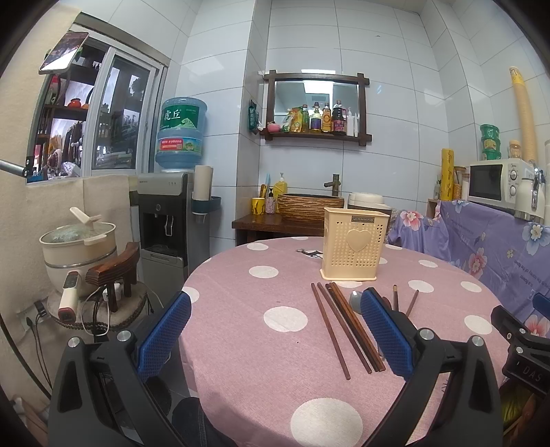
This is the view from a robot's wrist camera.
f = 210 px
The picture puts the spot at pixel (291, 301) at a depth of 36.5cm.
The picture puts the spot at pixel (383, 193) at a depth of 133.3cm.
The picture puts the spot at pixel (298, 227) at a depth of 102.9cm.
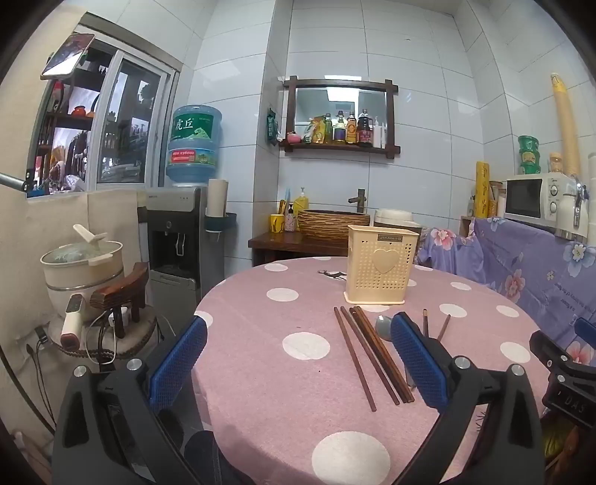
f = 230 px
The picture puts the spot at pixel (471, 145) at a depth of 114.0cm.
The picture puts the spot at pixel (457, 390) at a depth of 4.7cm.
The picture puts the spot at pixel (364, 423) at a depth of 17.3cm.
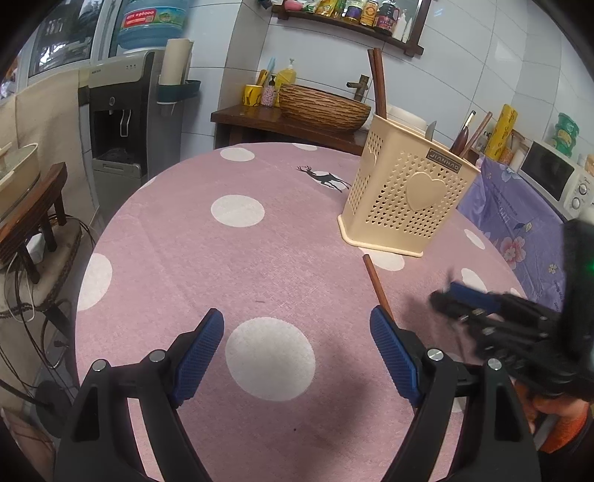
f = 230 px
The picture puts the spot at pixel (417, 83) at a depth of 83.5cm.
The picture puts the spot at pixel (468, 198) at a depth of 73.0cm.
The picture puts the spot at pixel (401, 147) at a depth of 19.1cm.
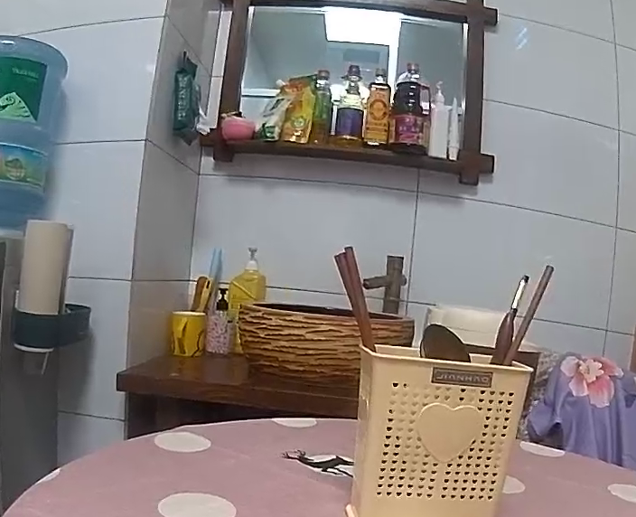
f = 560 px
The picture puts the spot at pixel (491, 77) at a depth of 148.3cm.
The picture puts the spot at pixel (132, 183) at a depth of 111.2cm.
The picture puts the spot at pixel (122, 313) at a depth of 109.8cm.
